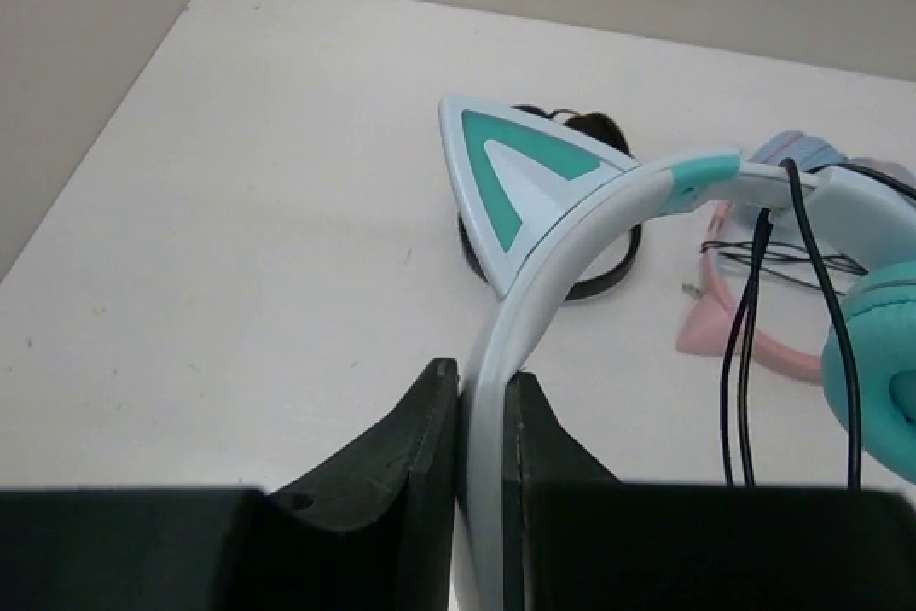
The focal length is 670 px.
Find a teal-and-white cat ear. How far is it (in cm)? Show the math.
Location: (522, 168)
Opposite edges: (442, 103), (559, 221)
Span in the image = √((559 − 442)² + (221 − 103)²) = 166 px
Real span ≈ 4.0 cm
Distance = focal length × real span / span in the image = 670 × 4.0 / 166 = 16.1 cm
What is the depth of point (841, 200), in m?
0.19
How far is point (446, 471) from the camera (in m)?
0.12
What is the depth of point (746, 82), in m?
0.67
